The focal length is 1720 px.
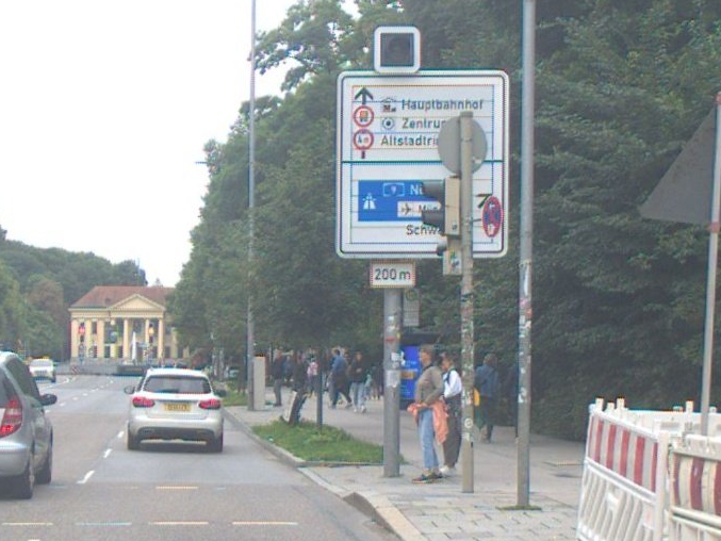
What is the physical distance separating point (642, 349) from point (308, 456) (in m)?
6.23

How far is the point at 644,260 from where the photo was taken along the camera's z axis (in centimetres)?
2836

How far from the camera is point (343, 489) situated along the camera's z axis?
2071 centimetres

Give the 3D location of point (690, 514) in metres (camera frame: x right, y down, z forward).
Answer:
(1.65, 1.17, 8.78)

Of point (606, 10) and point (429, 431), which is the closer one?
point (429, 431)

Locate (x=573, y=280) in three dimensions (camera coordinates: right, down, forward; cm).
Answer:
(418, 20, 3453)

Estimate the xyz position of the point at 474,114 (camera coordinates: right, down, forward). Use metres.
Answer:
(1.54, -2.02, 23.68)

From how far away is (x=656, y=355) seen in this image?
28.7 m

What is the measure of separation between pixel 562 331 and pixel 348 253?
8.93m

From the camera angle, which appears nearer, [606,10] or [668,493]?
[668,493]

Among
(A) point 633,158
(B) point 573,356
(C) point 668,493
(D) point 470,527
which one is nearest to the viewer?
(C) point 668,493

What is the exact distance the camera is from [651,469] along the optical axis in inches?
368

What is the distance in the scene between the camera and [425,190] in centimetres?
2366

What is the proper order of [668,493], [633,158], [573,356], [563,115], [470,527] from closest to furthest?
[668,493] < [470,527] < [633,158] < [563,115] < [573,356]

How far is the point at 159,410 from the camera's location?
1193 inches

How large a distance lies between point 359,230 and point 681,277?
6.68 m

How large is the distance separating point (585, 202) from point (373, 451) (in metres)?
5.64

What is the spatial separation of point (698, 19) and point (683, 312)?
6.78m

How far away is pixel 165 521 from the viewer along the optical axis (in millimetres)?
15536

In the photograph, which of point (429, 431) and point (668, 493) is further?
point (429, 431)

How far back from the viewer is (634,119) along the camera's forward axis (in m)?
30.7

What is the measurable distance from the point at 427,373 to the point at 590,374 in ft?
34.1

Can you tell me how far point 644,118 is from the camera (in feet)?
96.4
